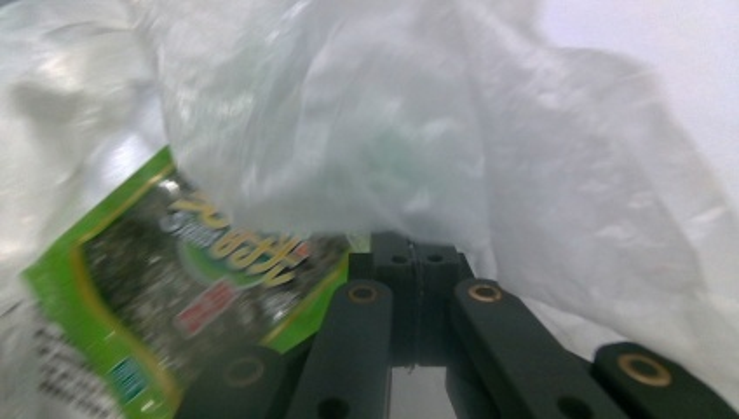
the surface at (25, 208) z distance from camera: 17 centimeters.
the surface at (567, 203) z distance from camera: 13 centimeters.
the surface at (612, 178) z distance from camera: 13 centimeters.
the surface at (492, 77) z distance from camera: 17 centimeters.
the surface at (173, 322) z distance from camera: 13 centimeters.
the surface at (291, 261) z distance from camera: 13 centimeters.
